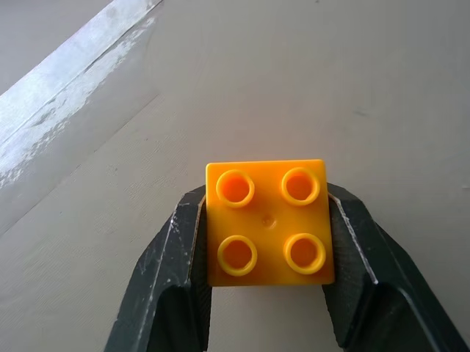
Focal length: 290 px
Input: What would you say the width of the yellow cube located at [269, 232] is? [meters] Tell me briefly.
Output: Measured across, the yellow cube located at [269, 232] comes to 0.033m.
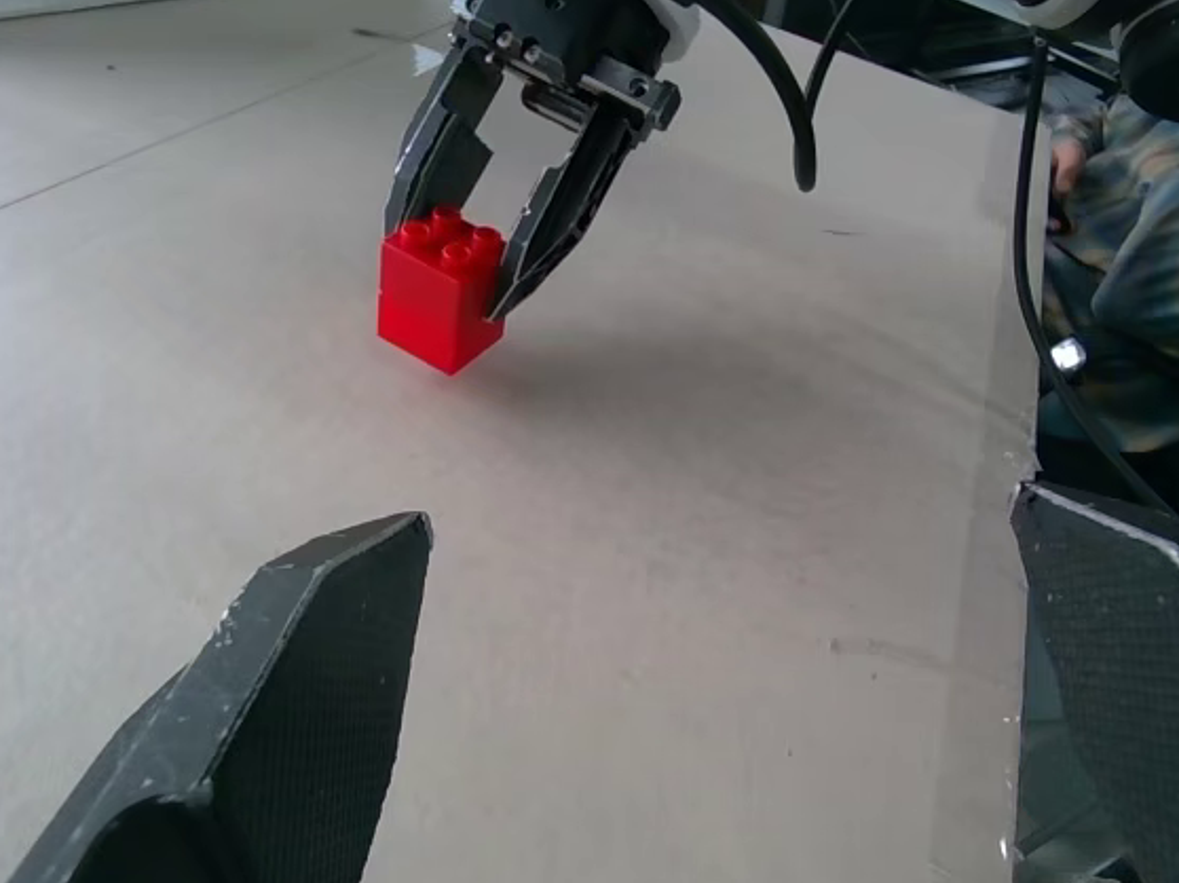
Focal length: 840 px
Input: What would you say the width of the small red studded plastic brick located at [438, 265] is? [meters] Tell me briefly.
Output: Measured across, the small red studded plastic brick located at [438, 265] comes to 0.036m.
